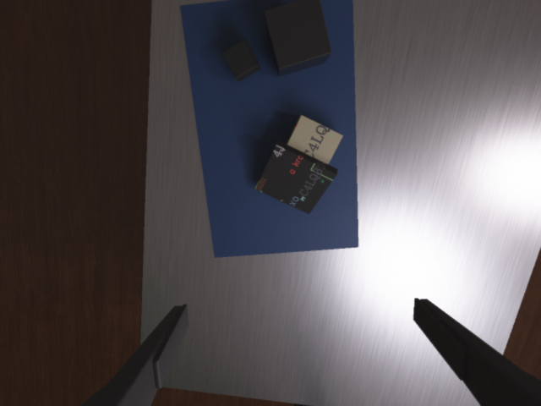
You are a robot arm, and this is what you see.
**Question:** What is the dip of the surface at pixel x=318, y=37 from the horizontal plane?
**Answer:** about 0 deg

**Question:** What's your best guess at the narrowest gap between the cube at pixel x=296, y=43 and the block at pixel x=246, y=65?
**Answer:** about 0.7 inches

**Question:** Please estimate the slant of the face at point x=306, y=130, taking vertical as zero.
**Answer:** about 90 deg

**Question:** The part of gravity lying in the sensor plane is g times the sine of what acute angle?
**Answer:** about 14 deg

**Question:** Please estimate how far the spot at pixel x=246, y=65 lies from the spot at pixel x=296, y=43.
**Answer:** about 2.5 inches

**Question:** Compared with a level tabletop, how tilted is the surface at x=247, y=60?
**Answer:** about 0 deg

